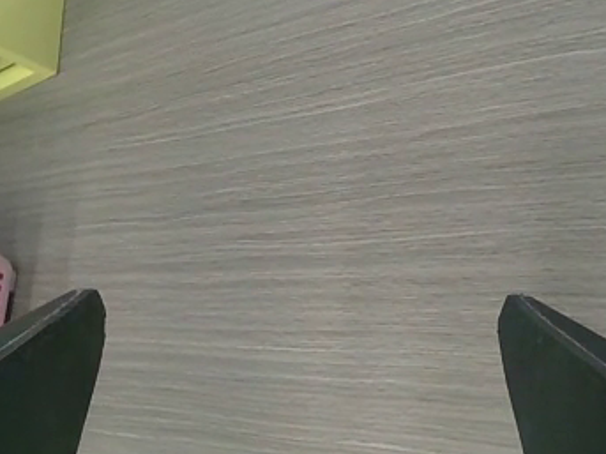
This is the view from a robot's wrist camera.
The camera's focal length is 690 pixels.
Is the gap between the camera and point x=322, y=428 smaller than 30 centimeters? No.
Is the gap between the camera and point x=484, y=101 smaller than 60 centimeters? Yes.
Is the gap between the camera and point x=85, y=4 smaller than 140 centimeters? Yes.
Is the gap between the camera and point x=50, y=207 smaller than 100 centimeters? Yes.
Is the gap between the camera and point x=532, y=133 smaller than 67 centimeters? Yes.
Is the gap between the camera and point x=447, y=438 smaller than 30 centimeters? No.
